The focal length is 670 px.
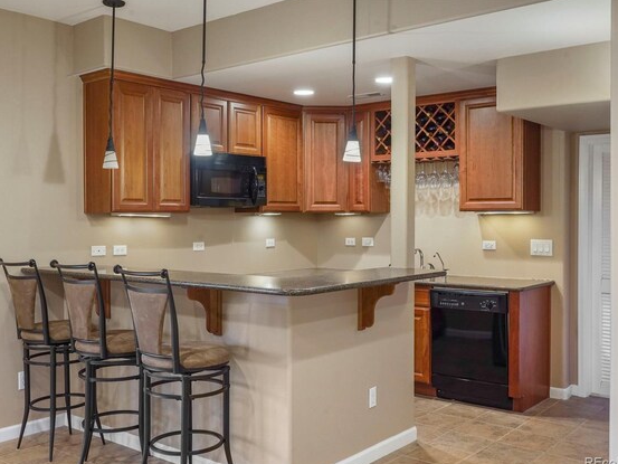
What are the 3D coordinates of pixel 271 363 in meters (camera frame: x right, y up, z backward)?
(-0.19, -0.64, -3.26)

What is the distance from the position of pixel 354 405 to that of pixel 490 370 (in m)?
1.59

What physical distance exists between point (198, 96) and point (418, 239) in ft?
7.37

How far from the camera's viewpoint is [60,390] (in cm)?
442

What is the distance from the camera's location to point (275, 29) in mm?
4098

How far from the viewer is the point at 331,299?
135 inches

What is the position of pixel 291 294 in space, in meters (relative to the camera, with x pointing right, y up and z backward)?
(-0.08, -0.27, -2.83)

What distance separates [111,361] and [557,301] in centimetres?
334

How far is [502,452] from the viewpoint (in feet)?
12.9

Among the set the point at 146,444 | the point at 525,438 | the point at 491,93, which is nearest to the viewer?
the point at 146,444

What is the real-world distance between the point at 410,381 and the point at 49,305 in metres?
2.39

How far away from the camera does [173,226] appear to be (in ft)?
16.8

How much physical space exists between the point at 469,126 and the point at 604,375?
2.17 m

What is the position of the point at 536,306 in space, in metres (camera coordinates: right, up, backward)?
(1.68, -0.55, -4.94)

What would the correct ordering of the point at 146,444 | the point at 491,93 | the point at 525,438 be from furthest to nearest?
the point at 491,93 → the point at 525,438 → the point at 146,444

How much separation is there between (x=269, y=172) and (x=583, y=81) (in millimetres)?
2546

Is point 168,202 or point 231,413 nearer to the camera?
point 231,413

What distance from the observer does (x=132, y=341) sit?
11.7ft

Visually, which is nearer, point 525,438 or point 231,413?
point 231,413

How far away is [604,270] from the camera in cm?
518

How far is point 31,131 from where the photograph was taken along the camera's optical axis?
14.0ft

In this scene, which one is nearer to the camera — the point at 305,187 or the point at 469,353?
the point at 469,353

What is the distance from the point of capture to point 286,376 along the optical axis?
320 centimetres
